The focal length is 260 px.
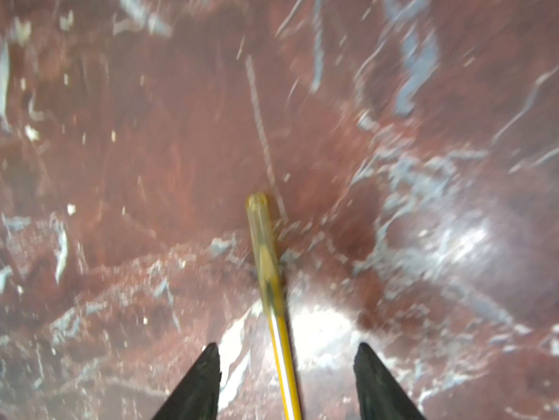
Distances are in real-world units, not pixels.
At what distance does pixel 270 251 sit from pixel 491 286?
3.27 inches

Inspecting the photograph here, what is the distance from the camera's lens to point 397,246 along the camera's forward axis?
3.78 inches

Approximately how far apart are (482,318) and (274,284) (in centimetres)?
8.0

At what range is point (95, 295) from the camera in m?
0.15

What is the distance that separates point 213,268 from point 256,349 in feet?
0.14

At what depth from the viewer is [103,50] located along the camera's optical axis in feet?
0.37

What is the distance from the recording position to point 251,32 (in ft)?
0.31

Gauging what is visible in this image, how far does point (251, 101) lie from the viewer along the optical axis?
3.95 inches

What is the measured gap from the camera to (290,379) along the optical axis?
12.0 centimetres

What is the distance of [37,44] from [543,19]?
0.20 meters

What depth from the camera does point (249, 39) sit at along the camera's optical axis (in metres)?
0.10

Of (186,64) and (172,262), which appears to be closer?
(186,64)

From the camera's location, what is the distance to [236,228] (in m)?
0.11

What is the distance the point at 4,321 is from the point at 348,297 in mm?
228

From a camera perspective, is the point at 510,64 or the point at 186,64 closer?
the point at 510,64

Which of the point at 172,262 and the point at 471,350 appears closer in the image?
the point at 471,350

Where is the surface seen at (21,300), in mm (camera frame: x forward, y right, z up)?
(167, -164, -54)

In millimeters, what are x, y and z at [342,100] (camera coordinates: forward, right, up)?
(91, 23, 36)

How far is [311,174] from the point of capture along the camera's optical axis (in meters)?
0.10

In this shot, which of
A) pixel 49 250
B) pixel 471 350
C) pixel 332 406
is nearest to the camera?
pixel 471 350

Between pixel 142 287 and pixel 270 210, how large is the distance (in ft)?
0.27

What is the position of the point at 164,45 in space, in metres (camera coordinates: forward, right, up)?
(0.106, -0.047, 0.062)

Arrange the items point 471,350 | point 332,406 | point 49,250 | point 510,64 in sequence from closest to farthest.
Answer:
point 510,64, point 471,350, point 332,406, point 49,250
